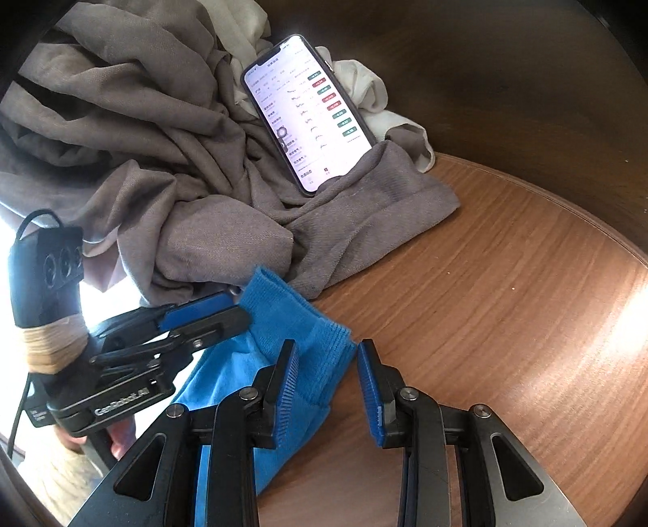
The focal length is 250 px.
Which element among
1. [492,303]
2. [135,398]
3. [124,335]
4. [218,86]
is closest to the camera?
[135,398]

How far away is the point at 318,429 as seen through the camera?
11.9 cm

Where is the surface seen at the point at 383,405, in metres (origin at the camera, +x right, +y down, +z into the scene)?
(0.018, 0.042, 0.073)

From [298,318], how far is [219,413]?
0.083 meters

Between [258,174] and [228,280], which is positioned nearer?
[228,280]

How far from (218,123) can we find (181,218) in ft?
0.272

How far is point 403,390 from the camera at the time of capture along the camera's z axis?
0.079 m

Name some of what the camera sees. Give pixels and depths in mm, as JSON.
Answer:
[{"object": "smartphone", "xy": [308, 114], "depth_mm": 168}]

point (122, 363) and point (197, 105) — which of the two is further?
point (197, 105)

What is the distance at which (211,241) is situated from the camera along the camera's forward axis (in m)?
0.157

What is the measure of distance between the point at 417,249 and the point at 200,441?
0.147 m

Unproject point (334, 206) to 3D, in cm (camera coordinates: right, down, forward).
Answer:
(0.5, -4.6, 15.9)

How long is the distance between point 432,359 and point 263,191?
0.537 feet

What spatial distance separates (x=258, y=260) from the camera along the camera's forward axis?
16.1cm

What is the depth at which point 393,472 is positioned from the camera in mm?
86

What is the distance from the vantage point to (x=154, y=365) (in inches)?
3.83

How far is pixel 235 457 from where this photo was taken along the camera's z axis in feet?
0.158

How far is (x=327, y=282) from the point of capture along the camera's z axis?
0.514 ft
